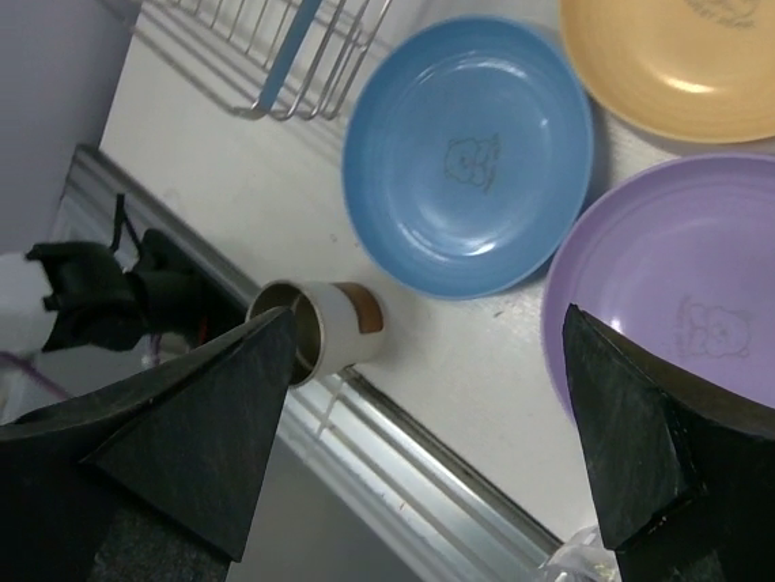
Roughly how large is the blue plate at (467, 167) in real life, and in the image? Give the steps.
Real size ≈ 19.8 cm
Opposite edges: (386, 271), (549, 43)
Size in pixels = √((549 − 386)² + (271 − 43)²) = 280 px
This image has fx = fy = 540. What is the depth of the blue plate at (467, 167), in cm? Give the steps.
Depth = focal length × real size / size in pixels = 540 × 19.8 / 280 = 38.2 cm
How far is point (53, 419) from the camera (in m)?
0.073
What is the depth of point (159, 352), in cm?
57.3
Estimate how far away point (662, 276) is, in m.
0.329
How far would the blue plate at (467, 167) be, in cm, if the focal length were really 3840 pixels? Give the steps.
Depth = focal length × real size / size in pixels = 3840 × 19.8 / 280 = 271.5 cm
